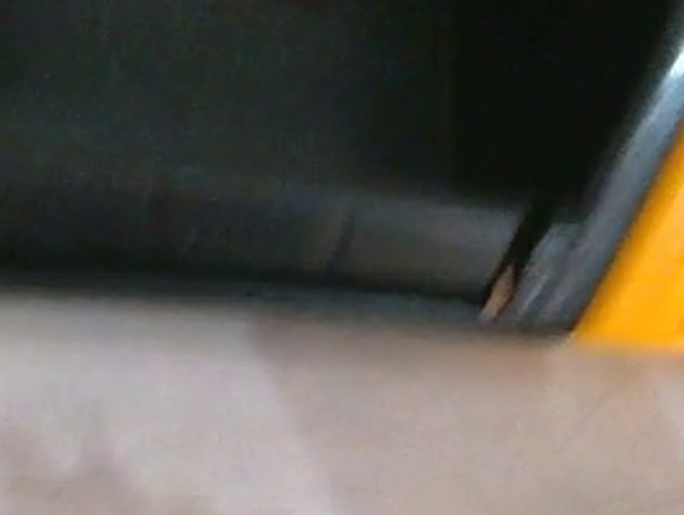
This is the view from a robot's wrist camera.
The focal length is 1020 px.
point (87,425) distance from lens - 18.6cm
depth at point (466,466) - 20.6cm
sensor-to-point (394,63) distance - 21.4cm
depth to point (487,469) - 20.7cm
